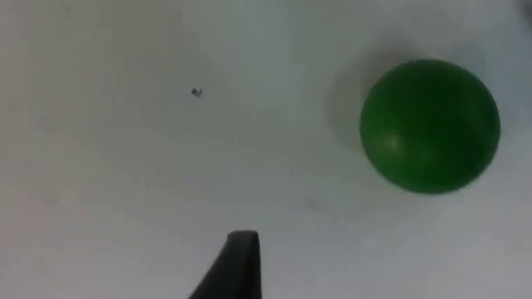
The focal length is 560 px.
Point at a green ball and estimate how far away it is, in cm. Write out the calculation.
Location: (431, 129)
Opposite edges: (381, 77), (478, 174)
Size in pixels = sqrt((478 - 381)**2 + (174 - 77)**2) = 137 px
Physical size ~ 4.3 cm
Distance from the camera = focal length * physical size / size in pixels = 560 * 4.3 / 137 = 17.6 cm
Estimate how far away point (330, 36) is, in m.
0.209
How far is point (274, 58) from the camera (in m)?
0.208
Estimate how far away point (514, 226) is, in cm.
21.8
